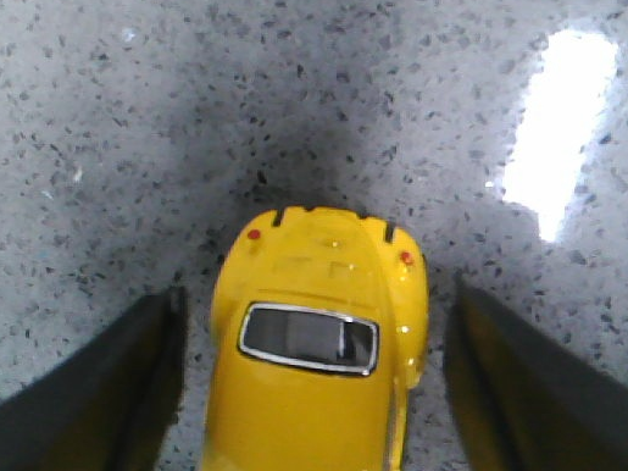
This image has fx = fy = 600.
Which is the more faraway one, point [59, 447] or point [84, 14]? Reply in plain English.
Point [84, 14].
Depth of point [401, 38] from the viewer? Reply in plain English.
Maybe 0.133 metres.
Verify: point [115, 143] has smaller depth from the camera than point [626, 425]. (yes/no)
No
Is point [434, 208] more in the foreground than point [285, 330]? (yes/no)
No
Say how far point [115, 143] is from point [434, 208]. Reply in plain English.
0.081 metres or so.
